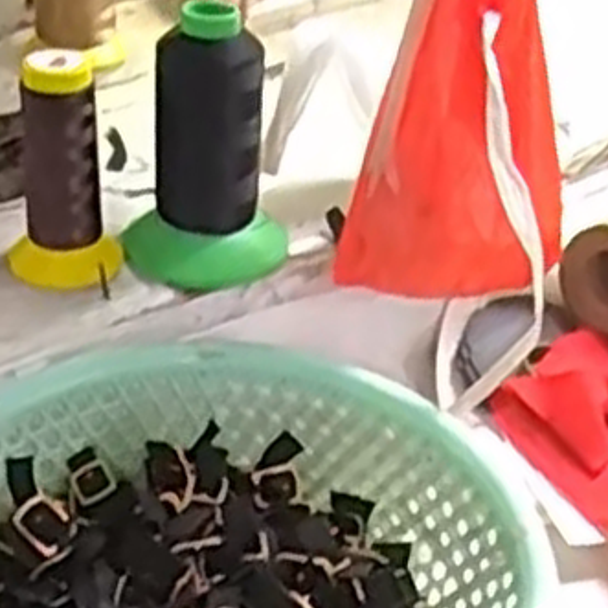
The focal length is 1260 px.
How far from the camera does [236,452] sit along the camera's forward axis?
63.4 centimetres

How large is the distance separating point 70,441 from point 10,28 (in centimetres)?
33.4

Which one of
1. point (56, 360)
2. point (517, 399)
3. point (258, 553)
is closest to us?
point (258, 553)

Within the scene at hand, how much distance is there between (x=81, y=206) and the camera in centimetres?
64.6

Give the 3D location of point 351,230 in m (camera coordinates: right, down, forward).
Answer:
(0.025, -0.038, 0.659)

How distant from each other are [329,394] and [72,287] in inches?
6.01

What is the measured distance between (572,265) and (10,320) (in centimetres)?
32.9

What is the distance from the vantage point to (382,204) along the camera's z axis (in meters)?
0.64

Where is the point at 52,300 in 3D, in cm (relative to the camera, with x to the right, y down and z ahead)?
(-13.1, -0.2, 65.3)

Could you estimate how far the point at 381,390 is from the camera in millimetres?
600

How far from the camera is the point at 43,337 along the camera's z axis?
621mm

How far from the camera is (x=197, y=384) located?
0.62 m

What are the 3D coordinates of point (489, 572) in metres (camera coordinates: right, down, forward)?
(0.080, 0.116, 0.543)

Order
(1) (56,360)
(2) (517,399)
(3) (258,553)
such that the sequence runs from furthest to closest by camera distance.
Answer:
(2) (517,399)
(1) (56,360)
(3) (258,553)

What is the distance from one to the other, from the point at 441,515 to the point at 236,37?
0.25 meters

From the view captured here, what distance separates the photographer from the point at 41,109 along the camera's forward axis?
2.056 feet

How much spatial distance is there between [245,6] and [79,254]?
0.41 metres

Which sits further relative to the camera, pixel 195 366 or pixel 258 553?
pixel 195 366

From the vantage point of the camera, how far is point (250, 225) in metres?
0.68

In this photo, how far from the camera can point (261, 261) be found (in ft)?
2.20

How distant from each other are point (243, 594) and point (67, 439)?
13.7 cm
